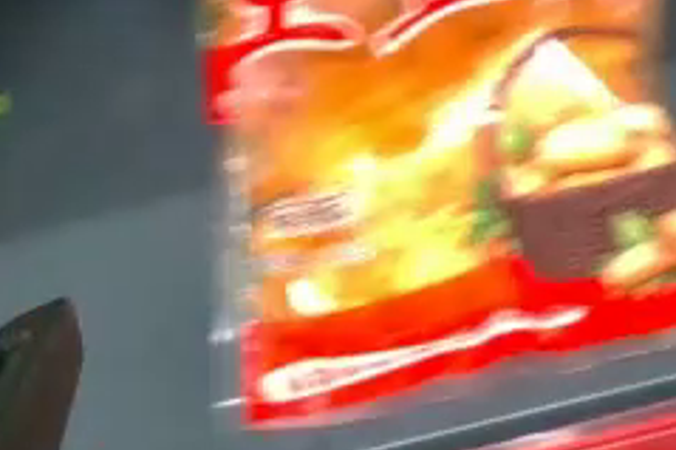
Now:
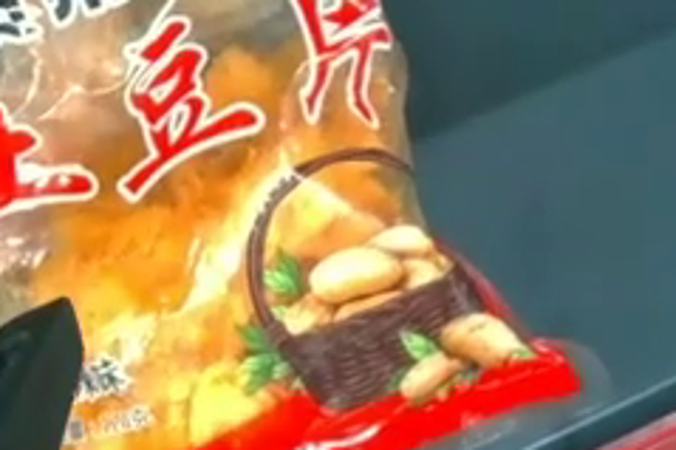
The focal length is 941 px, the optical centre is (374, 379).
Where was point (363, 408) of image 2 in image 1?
[568, 285]
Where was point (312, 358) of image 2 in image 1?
[529, 222]
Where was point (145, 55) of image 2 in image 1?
out of view
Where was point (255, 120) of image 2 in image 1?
out of view
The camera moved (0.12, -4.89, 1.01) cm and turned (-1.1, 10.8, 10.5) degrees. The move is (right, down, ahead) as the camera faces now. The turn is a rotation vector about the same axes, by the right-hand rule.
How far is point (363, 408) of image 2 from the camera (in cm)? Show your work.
Match in image 1: (568, 285)
Lens distortion: small
With the camera's turn undone = (568, 285) rotated by (1.1, -10.8, -10.5) degrees = (368, 252)
Disparity in y = 252 - 408 = -156 px
Pixels from centre = 252 - 379 = -127 px
Depth = (focal length × move down - pixels from centre × move ahead) / disparity = (941 × (-4.89) - (-127) × 1.01) / (-156) = (-4601.49 - (-128.27)) / (-156) = -4473.22 / (-156) = 28.7 cm
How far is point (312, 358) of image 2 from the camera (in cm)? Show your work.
Match in image 1: (529, 222)
Lens distortion: small
With the camera's turn undone = (529, 222) rotated by (1.1, -10.8, -10.5) degrees = (319, 196)
Disparity in y = 196 - 358 = -162 px
Pixels from centre = 196 - 379 = -183 px
Depth = (focal length × move down - pixels from centre × move ahead) / disparity = (941 × (-4.89) - (-183) × 1.01) / (-162) = (-4601.49 - (-184.83)) / (-162) = -4416.66 / (-162) = 27.3 cm
